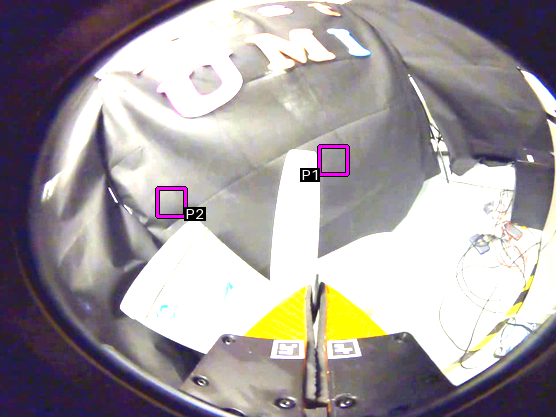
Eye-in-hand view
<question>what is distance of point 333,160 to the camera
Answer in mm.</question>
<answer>Around 691 millimeters.</answer>
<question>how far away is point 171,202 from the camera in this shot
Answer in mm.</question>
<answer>Around 643 millimeters.</answer>
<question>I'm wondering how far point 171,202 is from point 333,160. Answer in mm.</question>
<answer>Around 645 millimeters.</answer>
